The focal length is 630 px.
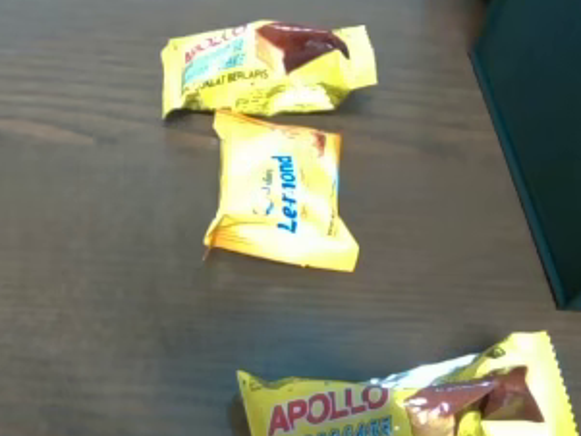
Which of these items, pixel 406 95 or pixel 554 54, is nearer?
pixel 554 54

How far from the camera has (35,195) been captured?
10.65 inches

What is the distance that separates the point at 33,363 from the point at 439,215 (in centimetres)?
18.6

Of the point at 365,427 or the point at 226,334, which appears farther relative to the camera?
the point at 226,334

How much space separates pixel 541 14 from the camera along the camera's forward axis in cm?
31.1

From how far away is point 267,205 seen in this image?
260mm

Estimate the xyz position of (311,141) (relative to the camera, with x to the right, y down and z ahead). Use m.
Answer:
(0.008, -0.032, 0.277)

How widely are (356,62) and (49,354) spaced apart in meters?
0.19

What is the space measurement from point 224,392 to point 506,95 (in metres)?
0.21

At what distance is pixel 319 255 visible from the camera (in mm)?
261

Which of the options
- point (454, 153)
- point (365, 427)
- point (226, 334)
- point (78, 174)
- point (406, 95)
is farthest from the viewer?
point (406, 95)

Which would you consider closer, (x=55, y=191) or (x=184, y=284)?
(x=184, y=284)

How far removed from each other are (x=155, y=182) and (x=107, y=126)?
46mm

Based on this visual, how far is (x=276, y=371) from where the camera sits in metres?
0.23

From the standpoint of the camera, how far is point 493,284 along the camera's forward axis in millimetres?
274

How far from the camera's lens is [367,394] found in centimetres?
19.3

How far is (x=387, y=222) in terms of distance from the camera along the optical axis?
0.29 metres

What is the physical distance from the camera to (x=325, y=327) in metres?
0.25

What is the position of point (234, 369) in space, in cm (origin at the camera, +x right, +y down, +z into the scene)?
(-2.1, 5.6, 22.8)

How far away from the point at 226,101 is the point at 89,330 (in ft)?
0.44

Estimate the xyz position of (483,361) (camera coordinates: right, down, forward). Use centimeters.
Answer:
(6.0, 4.6, 20.9)

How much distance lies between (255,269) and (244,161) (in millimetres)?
47

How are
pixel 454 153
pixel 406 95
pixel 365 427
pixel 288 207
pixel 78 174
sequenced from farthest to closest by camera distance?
pixel 406 95
pixel 454 153
pixel 78 174
pixel 288 207
pixel 365 427
